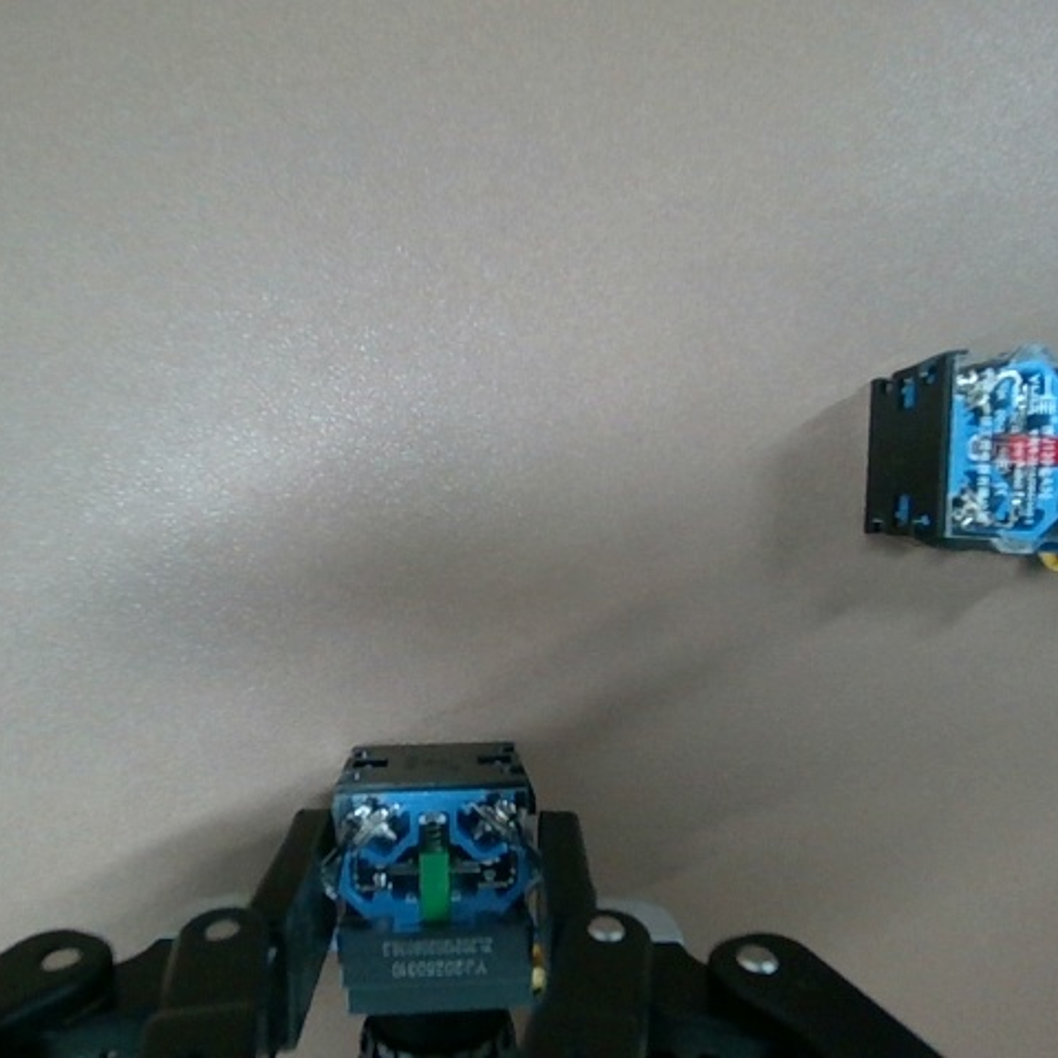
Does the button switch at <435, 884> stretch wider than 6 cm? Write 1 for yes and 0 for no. 0
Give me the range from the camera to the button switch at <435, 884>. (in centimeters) roughly 14.0 cm
